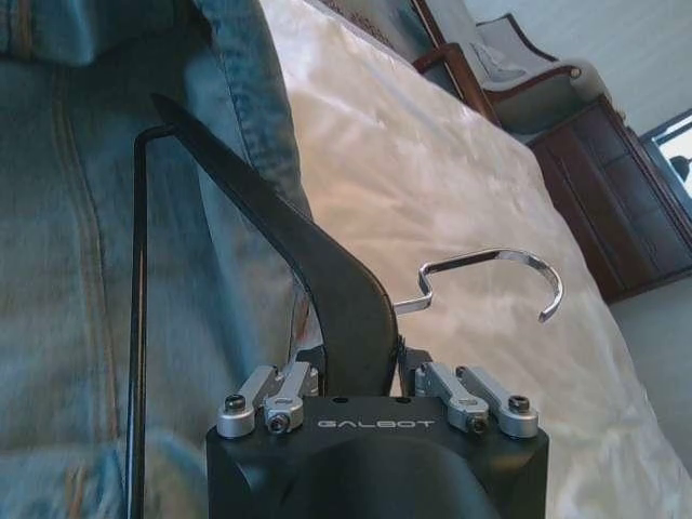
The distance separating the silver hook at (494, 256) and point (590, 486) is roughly 38 centimeters.
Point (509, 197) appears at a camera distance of 101 centimeters.
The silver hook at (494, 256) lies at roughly 71 centimeters from the camera.
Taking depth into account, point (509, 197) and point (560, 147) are 203 centimeters apart.
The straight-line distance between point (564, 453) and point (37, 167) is 72 centimeters.
